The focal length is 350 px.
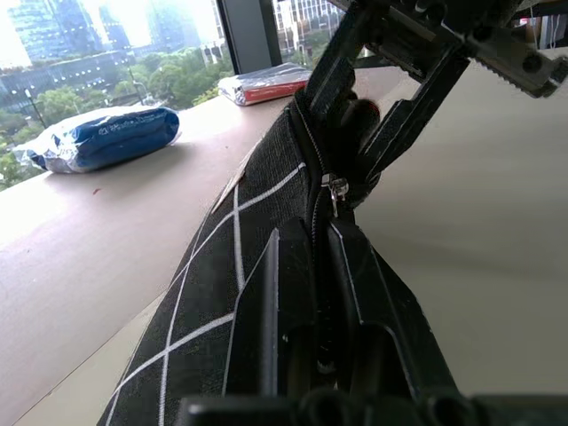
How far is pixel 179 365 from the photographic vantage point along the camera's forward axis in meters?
0.107

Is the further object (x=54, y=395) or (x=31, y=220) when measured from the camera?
(x=31, y=220)

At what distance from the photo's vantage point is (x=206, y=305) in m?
0.115

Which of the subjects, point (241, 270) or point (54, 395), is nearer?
point (241, 270)

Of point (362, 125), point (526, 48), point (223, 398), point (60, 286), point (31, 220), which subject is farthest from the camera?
point (31, 220)

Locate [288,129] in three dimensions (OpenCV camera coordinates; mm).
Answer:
(2, -32, 131)

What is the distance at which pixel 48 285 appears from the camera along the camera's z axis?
239 millimetres

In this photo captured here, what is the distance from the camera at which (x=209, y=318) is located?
0.110 metres

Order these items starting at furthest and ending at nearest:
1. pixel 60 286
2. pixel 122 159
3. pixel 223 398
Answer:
pixel 122 159
pixel 60 286
pixel 223 398

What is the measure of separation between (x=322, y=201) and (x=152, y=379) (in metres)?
0.079

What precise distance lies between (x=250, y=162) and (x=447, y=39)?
0.082 metres

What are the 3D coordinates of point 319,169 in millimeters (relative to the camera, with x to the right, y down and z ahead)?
(12, -15, 116)

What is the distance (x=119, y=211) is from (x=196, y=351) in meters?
0.256

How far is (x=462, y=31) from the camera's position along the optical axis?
109 mm

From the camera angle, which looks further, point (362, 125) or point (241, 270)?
point (362, 125)

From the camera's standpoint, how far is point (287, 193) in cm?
12.0

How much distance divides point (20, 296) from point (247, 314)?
24.2 centimetres

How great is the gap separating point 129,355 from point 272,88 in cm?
50.6

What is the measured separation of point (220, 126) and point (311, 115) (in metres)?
0.407

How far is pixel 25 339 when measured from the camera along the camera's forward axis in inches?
7.74

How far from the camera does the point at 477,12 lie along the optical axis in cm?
10.7

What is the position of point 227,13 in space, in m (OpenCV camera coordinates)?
(-0.157, -0.560, 0.970)

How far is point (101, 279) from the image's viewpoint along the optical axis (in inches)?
9.21
